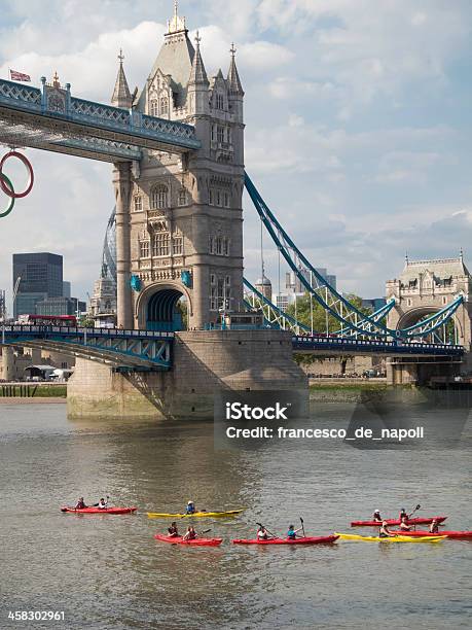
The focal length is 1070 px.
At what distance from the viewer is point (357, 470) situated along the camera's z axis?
66.4m

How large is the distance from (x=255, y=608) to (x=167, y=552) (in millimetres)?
8830

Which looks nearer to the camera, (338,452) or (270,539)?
(270,539)

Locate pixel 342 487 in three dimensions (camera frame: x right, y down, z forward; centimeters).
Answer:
(593, 956, 5944)

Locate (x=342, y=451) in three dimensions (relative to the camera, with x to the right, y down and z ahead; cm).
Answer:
(778, 991, 7794)

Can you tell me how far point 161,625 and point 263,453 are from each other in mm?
42540

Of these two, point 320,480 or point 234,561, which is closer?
point 234,561

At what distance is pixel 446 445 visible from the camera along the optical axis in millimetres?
79875

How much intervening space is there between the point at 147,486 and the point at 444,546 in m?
21.1

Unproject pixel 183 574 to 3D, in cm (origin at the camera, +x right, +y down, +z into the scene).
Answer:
(-200, 992, 4094)

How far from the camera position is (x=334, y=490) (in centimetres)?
5841

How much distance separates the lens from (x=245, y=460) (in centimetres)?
7275

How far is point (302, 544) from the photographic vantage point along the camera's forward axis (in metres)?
45.2

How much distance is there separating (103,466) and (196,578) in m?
30.0

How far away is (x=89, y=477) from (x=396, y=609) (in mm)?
32481

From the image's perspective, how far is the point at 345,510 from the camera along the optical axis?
52.2m

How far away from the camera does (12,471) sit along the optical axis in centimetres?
6806

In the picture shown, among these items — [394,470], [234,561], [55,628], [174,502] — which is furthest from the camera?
[394,470]

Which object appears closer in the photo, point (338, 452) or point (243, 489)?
point (243, 489)

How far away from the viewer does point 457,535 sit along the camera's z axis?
46.0 metres

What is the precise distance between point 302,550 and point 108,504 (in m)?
13.8

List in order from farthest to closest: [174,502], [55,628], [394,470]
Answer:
[394,470] → [174,502] → [55,628]

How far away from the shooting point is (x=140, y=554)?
145ft
